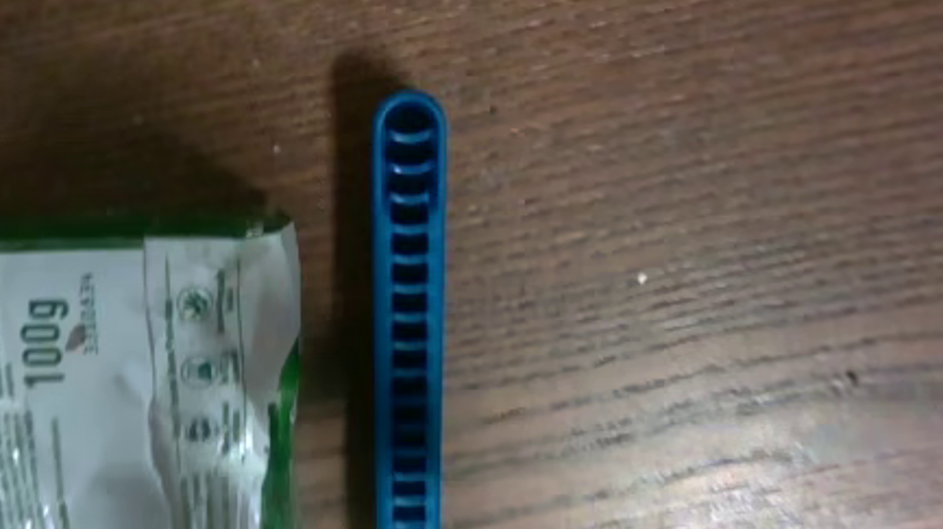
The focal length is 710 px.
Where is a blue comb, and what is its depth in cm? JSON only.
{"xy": [412, 125], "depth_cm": 10.4}
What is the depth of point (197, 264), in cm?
8.6
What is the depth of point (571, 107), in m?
0.111
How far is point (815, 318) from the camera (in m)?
0.121
